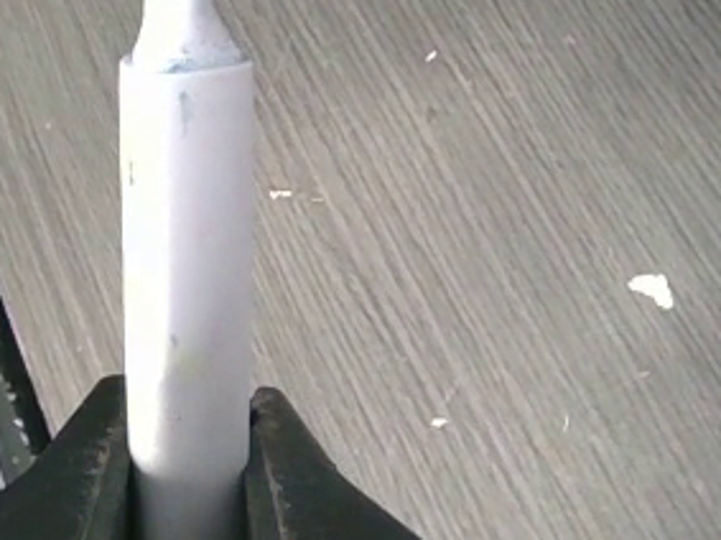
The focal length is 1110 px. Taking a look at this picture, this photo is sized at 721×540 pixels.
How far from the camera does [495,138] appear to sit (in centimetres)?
28.3

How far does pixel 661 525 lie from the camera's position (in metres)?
0.259

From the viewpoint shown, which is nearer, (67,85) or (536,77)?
(536,77)

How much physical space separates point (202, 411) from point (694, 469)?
17.7cm

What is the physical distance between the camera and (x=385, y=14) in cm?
30.0

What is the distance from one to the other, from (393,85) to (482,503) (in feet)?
0.363

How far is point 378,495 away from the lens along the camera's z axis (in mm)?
294

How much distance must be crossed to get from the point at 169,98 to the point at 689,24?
19.2 centimetres

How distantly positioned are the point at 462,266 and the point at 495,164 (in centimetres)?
2.7

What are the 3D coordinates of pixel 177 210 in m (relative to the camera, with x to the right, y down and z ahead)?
(-0.017, -0.005, 0.100)

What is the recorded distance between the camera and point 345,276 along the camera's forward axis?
0.992ft

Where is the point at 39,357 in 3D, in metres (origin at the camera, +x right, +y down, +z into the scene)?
(-0.108, 0.029, 0.358)

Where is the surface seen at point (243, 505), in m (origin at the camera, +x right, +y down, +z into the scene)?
(-0.012, 0.023, 0.109)

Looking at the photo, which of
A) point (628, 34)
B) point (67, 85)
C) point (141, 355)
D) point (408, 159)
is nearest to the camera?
point (141, 355)

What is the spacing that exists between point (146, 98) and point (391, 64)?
0.678 feet

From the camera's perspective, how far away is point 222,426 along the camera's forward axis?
106mm

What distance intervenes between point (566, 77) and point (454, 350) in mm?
72

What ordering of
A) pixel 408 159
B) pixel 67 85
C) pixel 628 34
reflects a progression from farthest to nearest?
pixel 67 85 → pixel 408 159 → pixel 628 34

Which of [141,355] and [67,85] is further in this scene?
[67,85]

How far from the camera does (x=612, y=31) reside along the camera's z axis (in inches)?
10.63

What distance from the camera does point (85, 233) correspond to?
35.1 centimetres

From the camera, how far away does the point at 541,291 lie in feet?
0.903
